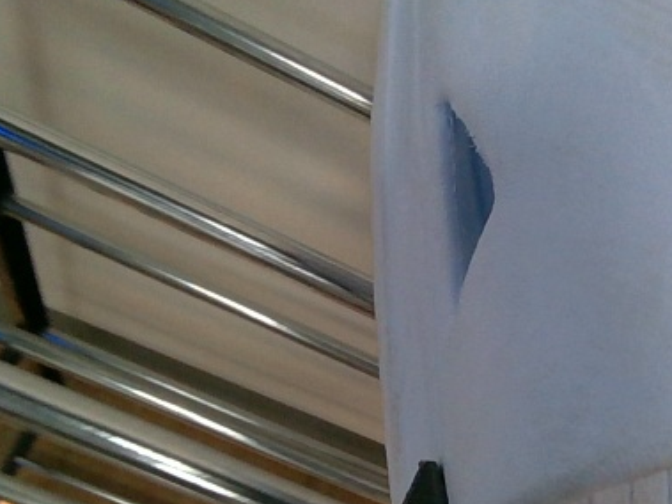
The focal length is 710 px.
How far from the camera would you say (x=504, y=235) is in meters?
0.087

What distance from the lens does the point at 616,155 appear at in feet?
0.274

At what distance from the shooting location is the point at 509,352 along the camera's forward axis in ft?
0.259

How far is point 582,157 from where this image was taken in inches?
3.36

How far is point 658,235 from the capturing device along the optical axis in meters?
0.075

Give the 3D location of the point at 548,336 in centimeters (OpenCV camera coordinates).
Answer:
(2.4, 0.9, 7.6)

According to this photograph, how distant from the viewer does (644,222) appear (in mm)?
77

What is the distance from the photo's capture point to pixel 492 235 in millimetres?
89

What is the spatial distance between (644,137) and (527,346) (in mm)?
30

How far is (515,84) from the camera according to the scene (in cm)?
9.7

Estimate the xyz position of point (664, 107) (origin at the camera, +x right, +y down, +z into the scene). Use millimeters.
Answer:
(41, -18, 86)

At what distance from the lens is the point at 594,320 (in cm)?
7.3

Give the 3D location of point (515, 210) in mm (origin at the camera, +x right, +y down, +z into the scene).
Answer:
(23, -5, 88)
